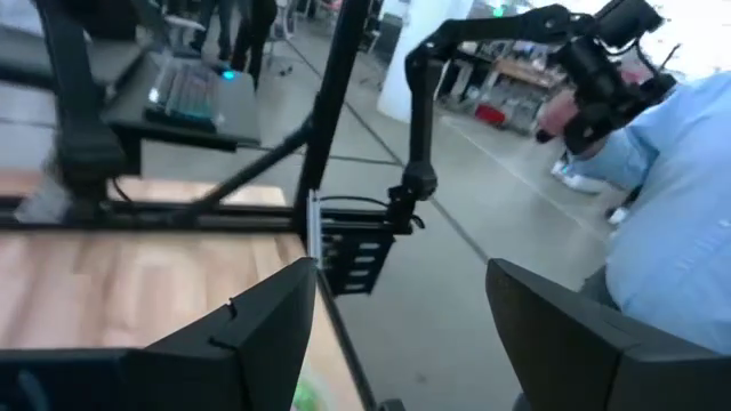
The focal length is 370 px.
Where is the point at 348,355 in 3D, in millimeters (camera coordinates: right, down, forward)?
(-30, 220, 553)

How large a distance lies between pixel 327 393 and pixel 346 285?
409 mm

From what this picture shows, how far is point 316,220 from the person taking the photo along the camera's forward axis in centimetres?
71.1

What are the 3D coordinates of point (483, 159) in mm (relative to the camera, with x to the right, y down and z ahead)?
(1331, -573, 4278)

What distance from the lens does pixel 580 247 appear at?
10.034 feet

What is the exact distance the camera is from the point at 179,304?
53.7cm

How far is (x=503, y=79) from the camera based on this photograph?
15.554 ft

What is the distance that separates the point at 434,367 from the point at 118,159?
1562 mm

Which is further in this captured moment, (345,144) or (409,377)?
(345,144)

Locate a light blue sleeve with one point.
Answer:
[625,158]

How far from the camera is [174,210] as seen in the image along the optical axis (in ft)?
2.182

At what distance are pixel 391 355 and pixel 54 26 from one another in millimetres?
1599

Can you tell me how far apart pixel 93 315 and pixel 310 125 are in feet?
1.367

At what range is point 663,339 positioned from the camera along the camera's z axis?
0.062 metres

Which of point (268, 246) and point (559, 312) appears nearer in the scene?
point (559, 312)

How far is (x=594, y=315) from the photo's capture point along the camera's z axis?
0.070 m

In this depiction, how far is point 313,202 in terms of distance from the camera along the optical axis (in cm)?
70.9

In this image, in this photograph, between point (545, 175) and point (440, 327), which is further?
point (545, 175)
